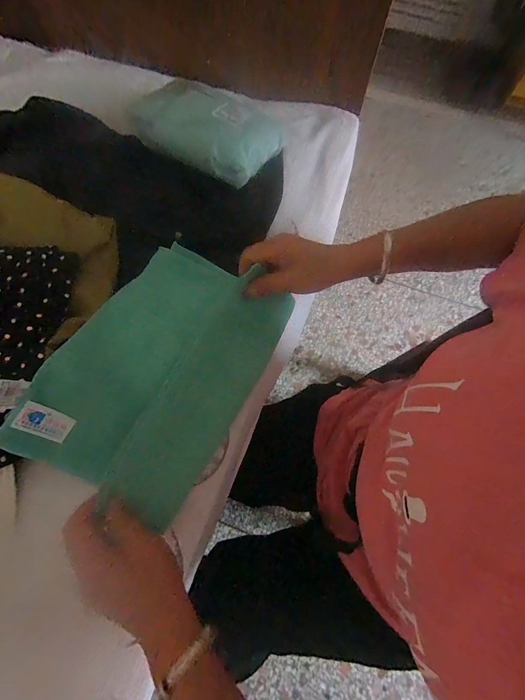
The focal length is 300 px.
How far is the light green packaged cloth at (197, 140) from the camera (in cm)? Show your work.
Endpoints: (141, 97), (271, 159)
True size ~ 22.1 cm
Size in the image = sqrt((271 - 141)**2 + (159 - 97)**2) = 144 px
Depth = focal length * true size / size in the image = 300 * 22.1 / 144 = 46.0 cm
